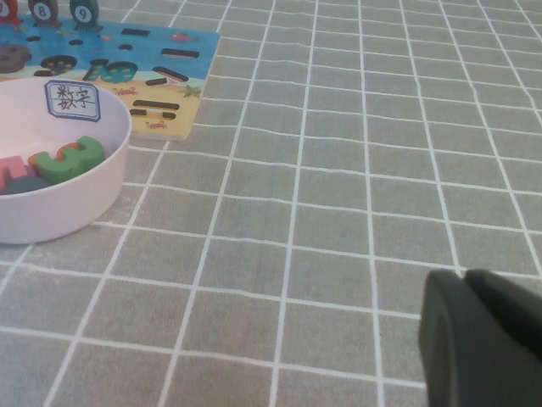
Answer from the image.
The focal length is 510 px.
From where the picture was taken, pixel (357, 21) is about 53.6 centimetres away.
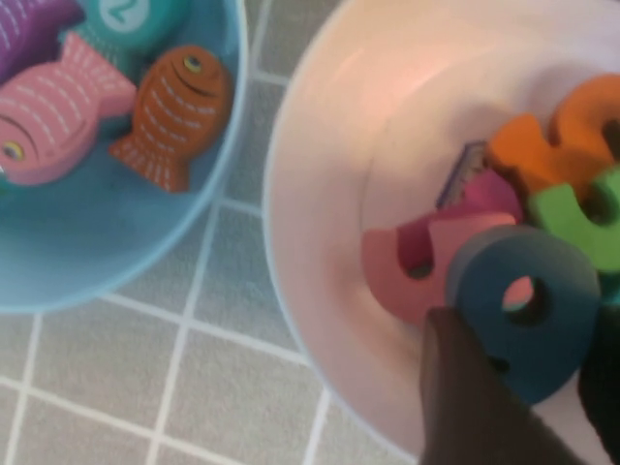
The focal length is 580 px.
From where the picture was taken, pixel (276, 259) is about 13.3 centimetres away.
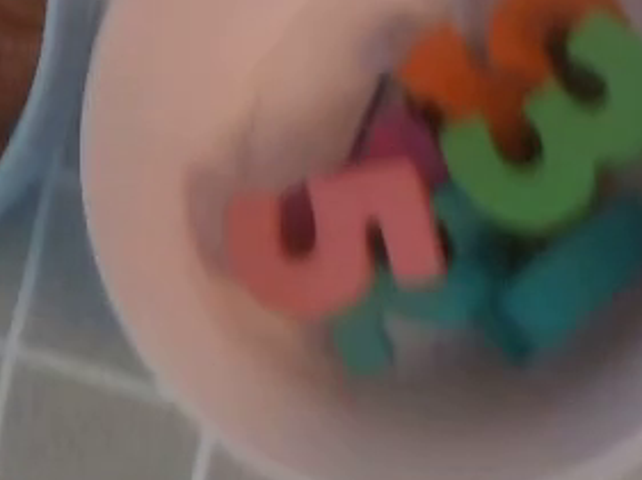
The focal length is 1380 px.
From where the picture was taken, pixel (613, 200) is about 26.5 centimetres away.
